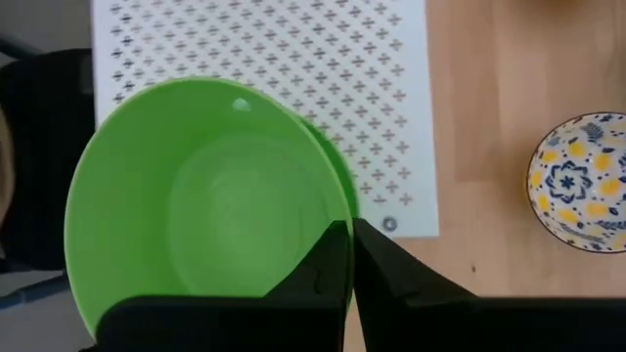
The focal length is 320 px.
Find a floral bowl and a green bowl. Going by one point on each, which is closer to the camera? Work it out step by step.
Floral bowl: at (577, 166), depth: about 31.1 cm
Green bowl: at (209, 196), depth: about 15.3 cm
Depths: 15.3 < 31.1
Answer: green bowl
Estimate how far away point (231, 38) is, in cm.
21.4
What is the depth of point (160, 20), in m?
0.22
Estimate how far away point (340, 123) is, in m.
0.20
